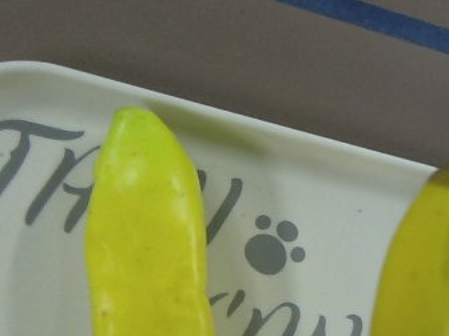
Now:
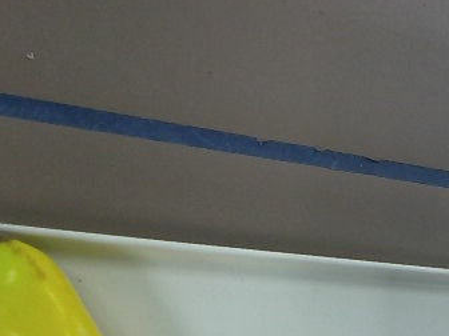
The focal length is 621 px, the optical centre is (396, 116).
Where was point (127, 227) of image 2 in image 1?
[411, 155]
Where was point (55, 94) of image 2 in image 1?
out of view
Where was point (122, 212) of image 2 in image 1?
[406, 136]
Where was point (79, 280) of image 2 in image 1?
[357, 211]
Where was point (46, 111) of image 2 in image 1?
[330, 4]
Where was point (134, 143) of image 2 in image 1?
[422, 54]
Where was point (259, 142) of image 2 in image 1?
out of view
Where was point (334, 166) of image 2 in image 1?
out of view
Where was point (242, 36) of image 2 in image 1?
out of view
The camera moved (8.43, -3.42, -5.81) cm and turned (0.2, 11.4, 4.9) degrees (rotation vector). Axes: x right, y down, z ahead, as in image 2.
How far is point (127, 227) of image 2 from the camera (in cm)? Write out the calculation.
In image 1: (411, 155)
Lens distortion: small
Corrected for the turn = (411, 155) rotated by (-0.2, -11.4, -4.9) degrees = (290, 162)
Shift in x = 290 - 127 = 163 px
Pixels from centre = 290 - 396 = -106 px
Depth = (focal length × move right - pixels from centre × move ahead) / shift = (621 × 8.43 - (-106) × (-5.81)) / 163 = (5235.03 - 615.86) / 163 = 4619.17 / 163 = 28.3 cm
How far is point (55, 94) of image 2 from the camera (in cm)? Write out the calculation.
In image 1: out of view, so can't triangulate
Estimated depth ≈ 28.1 cm
